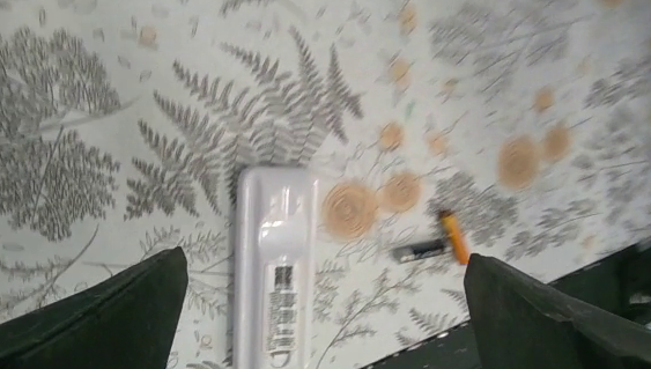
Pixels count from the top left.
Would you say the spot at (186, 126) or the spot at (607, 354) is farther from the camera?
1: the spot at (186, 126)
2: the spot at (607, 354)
1: the spot at (186, 126)
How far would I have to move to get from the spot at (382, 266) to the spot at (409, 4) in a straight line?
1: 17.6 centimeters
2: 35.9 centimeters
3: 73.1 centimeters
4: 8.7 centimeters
1: 17.6 centimeters
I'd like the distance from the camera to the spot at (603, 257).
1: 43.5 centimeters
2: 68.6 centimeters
1: 43.5 centimeters
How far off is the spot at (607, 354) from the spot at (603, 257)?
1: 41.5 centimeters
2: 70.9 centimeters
1: 41.5 centimeters
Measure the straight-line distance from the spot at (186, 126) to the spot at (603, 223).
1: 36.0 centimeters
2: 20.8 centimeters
1: 36.0 centimeters
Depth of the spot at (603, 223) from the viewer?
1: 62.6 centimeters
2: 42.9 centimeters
2: 42.9 centimeters
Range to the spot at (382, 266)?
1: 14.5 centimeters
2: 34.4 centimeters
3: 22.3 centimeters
2: 34.4 centimeters
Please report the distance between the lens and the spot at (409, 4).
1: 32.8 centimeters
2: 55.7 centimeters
1: 32.8 centimeters
